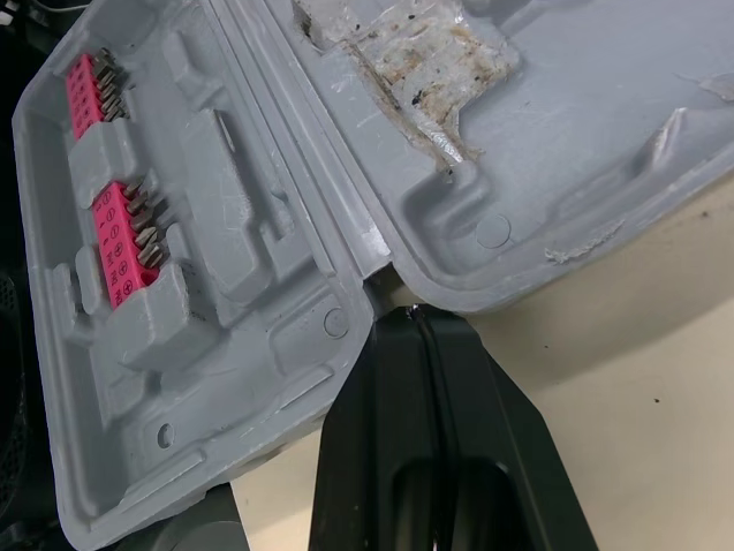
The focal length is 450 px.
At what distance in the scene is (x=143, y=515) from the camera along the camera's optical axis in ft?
0.391

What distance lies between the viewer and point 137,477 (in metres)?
0.143

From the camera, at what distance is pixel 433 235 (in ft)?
0.362

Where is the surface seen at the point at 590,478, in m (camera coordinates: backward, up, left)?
(-0.097, -0.044, -0.049)

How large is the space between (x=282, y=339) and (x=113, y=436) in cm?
7.4

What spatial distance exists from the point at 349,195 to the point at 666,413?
0.277ft

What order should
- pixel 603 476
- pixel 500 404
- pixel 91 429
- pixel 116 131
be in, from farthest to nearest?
pixel 116 131
pixel 91 429
pixel 603 476
pixel 500 404

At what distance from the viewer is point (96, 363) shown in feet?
0.522

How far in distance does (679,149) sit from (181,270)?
0.127 metres

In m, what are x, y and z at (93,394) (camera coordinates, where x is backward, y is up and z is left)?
(-0.154, -0.041, 0.094)

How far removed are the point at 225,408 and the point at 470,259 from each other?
3.32 inches

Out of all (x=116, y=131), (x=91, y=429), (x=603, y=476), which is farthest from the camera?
(x=116, y=131)

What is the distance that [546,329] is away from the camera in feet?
0.347

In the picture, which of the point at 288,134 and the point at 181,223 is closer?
the point at 288,134

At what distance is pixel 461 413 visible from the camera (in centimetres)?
6.2

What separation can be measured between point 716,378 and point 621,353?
0.058 feet

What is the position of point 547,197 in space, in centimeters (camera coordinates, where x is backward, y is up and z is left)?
(-10.4, 1.8, -4.2)

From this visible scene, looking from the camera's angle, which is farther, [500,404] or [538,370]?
[538,370]

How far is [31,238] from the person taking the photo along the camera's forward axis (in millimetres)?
173

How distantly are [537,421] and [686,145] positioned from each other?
0.057 m

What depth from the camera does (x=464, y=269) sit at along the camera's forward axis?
0.347 feet

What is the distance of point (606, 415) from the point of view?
0.323ft

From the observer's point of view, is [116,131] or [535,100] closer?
[535,100]
